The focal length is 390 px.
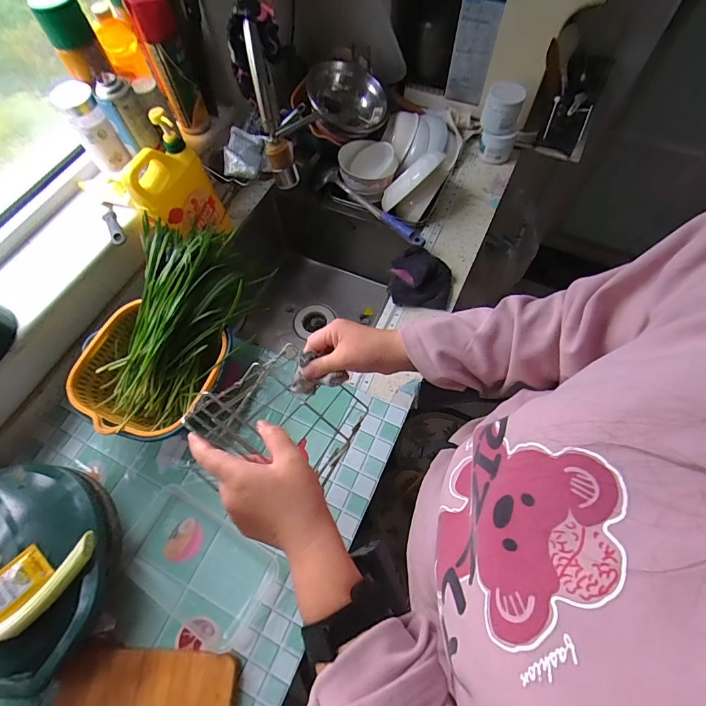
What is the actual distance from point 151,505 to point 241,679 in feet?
0.968

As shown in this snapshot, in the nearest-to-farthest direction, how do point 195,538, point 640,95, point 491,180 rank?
point 195,538
point 491,180
point 640,95

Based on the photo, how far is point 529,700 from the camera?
0.170 meters

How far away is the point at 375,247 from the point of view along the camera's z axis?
95.6 cm

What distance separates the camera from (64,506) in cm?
56.2

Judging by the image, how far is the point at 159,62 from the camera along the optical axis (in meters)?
0.685

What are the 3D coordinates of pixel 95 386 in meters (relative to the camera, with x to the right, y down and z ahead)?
(-0.453, 0.059, 0.680)

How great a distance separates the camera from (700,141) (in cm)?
115.5

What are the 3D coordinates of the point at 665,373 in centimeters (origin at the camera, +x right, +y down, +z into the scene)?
(15.6, 1.0, 19.3)

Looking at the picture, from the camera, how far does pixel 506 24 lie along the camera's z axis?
72.9cm

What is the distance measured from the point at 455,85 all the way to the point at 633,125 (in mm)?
602

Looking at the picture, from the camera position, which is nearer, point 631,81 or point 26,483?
point 26,483

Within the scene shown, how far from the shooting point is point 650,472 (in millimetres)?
183

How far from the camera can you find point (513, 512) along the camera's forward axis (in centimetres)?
22.3

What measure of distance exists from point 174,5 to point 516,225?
870 millimetres

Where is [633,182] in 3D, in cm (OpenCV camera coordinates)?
(95.9, -58.2, 132.5)

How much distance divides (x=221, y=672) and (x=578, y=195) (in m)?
1.614

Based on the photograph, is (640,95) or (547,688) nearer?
(547,688)

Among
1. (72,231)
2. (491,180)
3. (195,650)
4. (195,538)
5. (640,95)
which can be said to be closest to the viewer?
(195,650)

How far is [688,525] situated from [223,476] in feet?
0.999

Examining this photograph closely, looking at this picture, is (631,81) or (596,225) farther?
(596,225)

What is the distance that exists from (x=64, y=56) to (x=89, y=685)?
92.9cm

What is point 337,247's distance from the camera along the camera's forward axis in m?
1.017
